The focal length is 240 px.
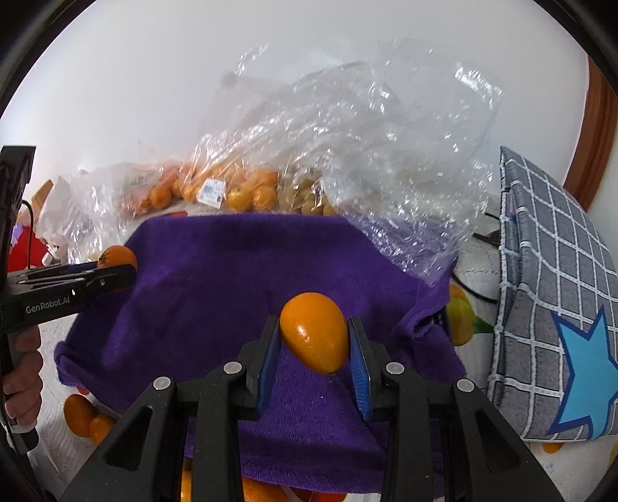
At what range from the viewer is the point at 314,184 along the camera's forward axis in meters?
0.256

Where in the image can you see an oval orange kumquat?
(314, 332)

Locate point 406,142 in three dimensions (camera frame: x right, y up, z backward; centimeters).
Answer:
(8.6, 11.0, -18.7)

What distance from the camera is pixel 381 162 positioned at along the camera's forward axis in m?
0.213

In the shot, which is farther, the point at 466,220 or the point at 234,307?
the point at 234,307

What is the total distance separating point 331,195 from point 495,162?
0.292 meters

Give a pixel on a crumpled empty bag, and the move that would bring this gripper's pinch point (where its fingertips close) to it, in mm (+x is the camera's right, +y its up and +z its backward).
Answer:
(386, 155), offset (70, 142, -79)

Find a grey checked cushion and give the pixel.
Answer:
(549,290)

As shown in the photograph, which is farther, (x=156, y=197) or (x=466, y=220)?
(x=156, y=197)

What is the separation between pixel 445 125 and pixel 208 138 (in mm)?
328

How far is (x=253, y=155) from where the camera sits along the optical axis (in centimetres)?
30.1

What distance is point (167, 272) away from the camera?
0.226 meters

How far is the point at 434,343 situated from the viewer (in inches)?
5.16

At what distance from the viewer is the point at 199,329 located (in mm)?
177

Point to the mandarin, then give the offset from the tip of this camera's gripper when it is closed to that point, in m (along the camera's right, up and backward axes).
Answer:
(118, 257), offset (-0.167, 0.041, -0.023)

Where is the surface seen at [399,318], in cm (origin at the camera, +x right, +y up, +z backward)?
(6.4, -4.1, -16.5)

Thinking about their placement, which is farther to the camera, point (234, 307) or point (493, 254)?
point (493, 254)

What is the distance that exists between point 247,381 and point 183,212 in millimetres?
322

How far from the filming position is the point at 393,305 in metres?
0.173

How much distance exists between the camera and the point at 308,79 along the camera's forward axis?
247 millimetres

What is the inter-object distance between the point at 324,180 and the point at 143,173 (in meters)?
0.311
